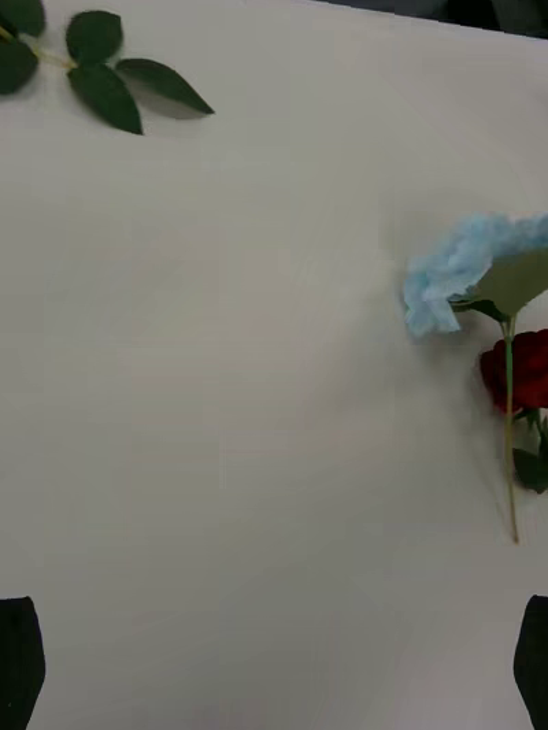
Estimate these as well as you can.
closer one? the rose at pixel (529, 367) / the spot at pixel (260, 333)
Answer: The spot at pixel (260, 333)
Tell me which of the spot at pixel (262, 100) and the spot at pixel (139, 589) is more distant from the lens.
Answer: The spot at pixel (262, 100)
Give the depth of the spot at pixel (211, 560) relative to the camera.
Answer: Approximately 32.9cm
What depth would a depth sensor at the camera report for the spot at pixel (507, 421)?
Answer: Approximately 46.5cm
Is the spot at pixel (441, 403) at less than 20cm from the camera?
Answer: Nope
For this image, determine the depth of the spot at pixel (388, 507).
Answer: Approximately 40.8cm
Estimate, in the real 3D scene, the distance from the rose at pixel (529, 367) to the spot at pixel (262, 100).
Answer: Approximately 32.1cm
